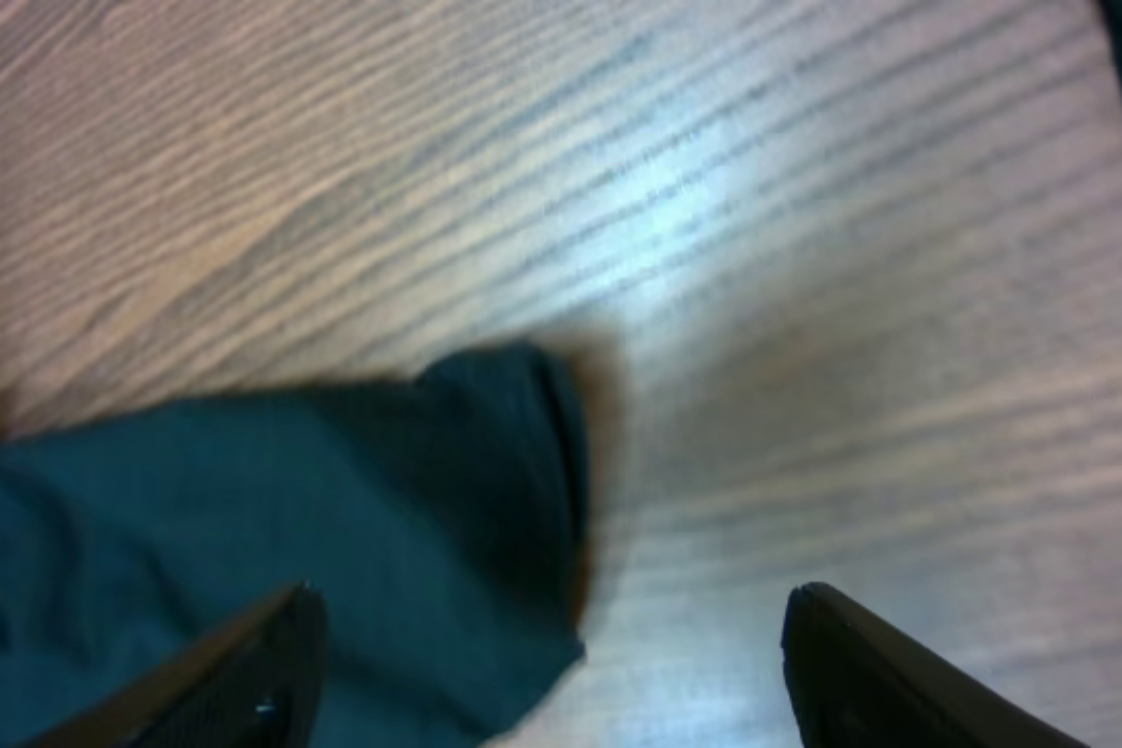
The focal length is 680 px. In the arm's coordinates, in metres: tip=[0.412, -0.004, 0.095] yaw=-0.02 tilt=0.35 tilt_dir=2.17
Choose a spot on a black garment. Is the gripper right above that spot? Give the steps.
Black garment: at (94, 539)
Where the gripper would land: (629, 441)
Error right in the picture ≈ -0.193 m
Error up in the picture ≈ -0.047 m
Picture right, in the arm's axes = (cos(yaw), sin(yaw)) = (cos(-0.02), sin(-0.02)) = (1.000, -0.020)
Picture up, in the arm's axes = (-sin(yaw), cos(yaw)) = (0.020, 1.000)
Move = error right * picture right + error up * picture up = -0.193 * (1.000, -0.020) + (-0.047) * (0.020, 1.000) = (-0.194, -0.043) m
Target = tip + move = (0.412, -0.004) + (-0.194, -0.043) = (0.218, -0.047) m
Distance to move = sqrt((-0.194)^2 + (-0.043)^2) = 0.199 m
Lined up (within 0.02 m)? 0.199 >= 0.02, so no
